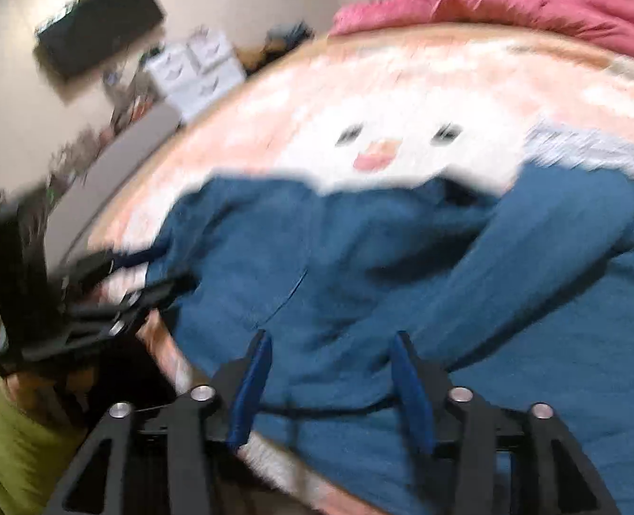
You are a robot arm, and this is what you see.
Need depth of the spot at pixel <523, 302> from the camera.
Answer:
11.4 centimetres
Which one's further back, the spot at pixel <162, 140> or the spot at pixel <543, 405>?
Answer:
The spot at pixel <162, 140>
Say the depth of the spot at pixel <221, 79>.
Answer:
142.5 centimetres
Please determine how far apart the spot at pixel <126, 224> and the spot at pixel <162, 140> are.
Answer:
109.1 centimetres
